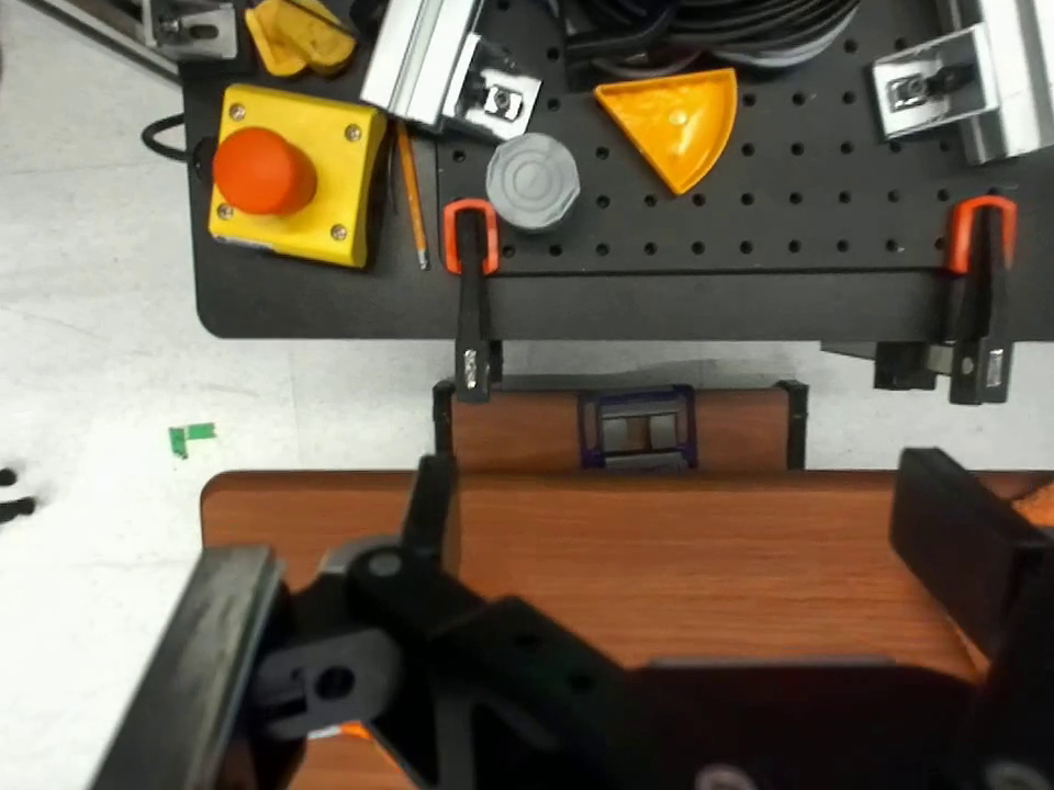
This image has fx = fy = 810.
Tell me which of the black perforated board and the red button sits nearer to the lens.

the red button

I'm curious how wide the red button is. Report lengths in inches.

about 1.7 inches

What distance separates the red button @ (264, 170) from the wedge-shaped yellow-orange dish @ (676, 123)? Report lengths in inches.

about 8.2 inches

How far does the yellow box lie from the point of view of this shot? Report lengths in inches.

about 15.1 inches

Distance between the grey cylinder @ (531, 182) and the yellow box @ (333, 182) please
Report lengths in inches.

about 3.8 inches

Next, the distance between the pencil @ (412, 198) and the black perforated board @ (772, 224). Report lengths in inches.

about 7.6 inches

